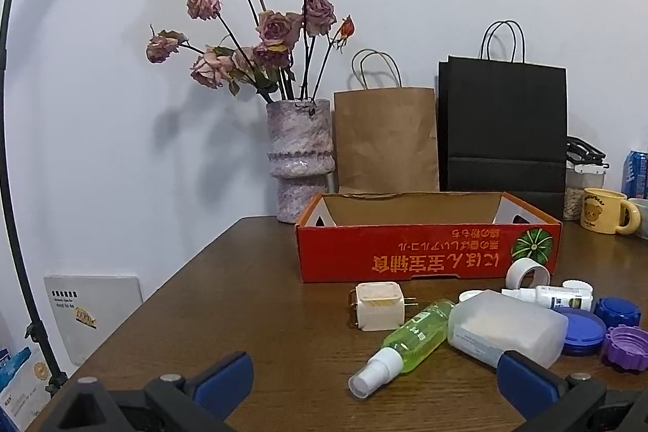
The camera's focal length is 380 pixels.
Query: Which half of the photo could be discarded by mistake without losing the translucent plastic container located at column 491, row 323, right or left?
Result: left
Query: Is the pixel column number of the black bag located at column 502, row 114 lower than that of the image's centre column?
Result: no
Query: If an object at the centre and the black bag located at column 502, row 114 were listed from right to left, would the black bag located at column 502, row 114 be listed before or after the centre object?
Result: before
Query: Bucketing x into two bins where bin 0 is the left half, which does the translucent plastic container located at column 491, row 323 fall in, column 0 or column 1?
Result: column 1
